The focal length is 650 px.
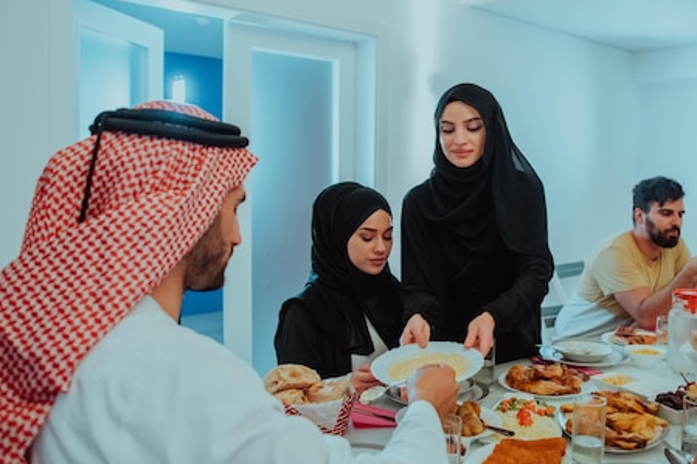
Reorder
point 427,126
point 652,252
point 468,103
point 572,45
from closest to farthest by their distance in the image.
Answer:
point 468,103, point 652,252, point 427,126, point 572,45

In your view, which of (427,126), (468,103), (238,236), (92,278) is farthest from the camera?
(427,126)

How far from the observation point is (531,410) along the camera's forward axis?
170cm

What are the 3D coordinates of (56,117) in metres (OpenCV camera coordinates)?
(-1.21, -0.48, 2.82)

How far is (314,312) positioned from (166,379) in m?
1.62

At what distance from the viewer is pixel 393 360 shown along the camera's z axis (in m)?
1.87

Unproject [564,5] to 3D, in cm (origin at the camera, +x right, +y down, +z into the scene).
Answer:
(145, -153, 425)

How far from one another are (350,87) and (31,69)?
1.85 meters

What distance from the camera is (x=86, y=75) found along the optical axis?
10.6 feet

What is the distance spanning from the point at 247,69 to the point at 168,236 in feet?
9.15

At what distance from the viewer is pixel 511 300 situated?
2.28m

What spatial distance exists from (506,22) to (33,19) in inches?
123

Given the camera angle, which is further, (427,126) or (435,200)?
(427,126)

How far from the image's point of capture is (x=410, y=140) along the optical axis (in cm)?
417

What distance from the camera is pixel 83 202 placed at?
40.2 inches

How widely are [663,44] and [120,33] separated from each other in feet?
14.8

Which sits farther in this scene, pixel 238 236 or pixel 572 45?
pixel 572 45

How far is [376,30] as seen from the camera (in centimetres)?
387

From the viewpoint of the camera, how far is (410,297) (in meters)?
2.47

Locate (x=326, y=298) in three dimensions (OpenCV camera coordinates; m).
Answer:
(-0.08, 0.26, 2.52)

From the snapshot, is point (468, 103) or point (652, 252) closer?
point (468, 103)

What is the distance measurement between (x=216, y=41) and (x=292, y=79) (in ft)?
9.89

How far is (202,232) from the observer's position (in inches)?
41.3
